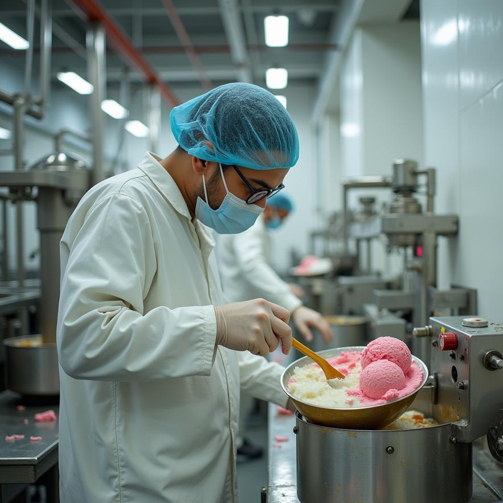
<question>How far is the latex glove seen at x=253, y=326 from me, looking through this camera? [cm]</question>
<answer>about 158.1 cm</answer>
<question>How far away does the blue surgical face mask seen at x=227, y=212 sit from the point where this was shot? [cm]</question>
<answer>about 177.6 cm</answer>
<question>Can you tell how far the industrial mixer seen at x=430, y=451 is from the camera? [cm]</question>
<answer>about 154.2 cm</answer>
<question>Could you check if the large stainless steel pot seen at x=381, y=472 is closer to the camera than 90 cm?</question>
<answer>no</answer>
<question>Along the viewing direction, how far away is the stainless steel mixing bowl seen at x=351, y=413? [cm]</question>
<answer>about 154.1 cm</answer>
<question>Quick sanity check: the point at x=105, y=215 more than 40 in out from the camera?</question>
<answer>yes</answer>
